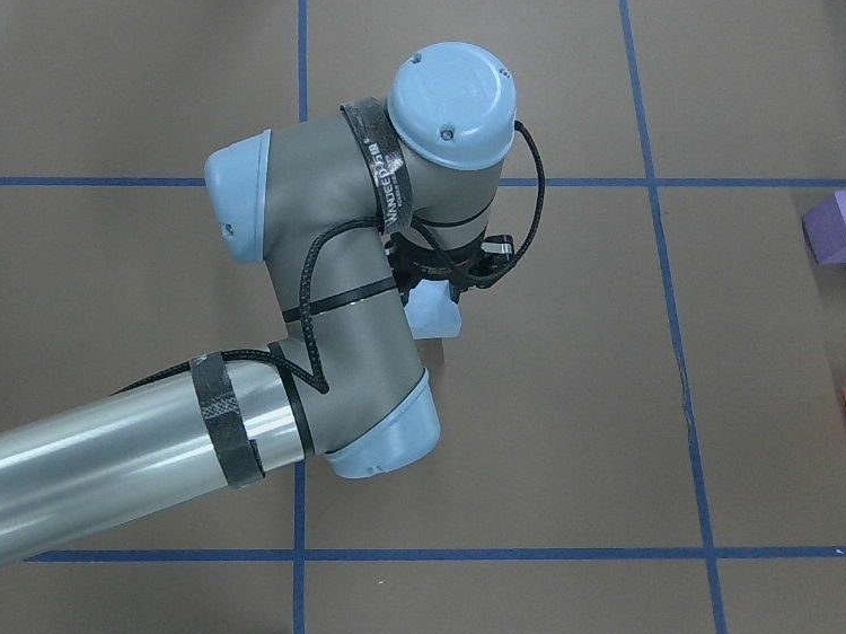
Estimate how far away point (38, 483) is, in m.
0.440
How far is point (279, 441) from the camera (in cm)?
46.4
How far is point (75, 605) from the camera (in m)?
0.738
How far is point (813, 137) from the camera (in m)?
0.931
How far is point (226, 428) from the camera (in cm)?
45.6
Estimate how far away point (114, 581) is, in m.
0.748
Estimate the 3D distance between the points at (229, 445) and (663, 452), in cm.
52.9
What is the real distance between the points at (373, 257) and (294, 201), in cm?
5.9
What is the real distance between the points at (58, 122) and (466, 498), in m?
0.622
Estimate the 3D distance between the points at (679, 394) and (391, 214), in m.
0.491
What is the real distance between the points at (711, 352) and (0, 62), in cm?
87.1
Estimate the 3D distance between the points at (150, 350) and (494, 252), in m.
0.373
